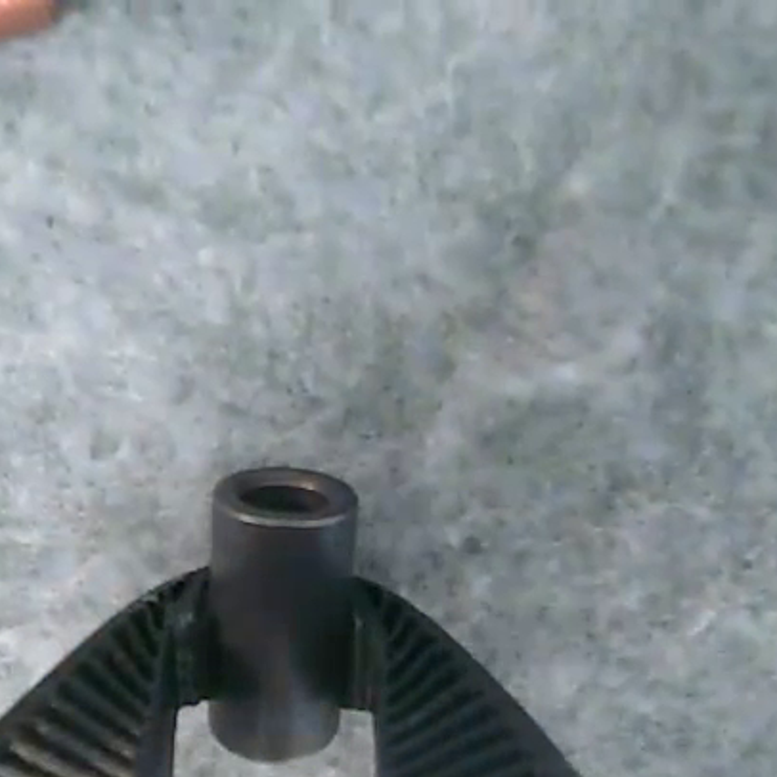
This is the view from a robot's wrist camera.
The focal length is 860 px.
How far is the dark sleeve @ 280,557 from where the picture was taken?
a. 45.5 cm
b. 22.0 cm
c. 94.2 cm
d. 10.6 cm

d. 10.6 cm

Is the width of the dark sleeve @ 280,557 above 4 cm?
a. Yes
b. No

b. No

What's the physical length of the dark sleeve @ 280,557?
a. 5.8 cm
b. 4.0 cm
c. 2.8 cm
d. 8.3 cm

b. 4.0 cm

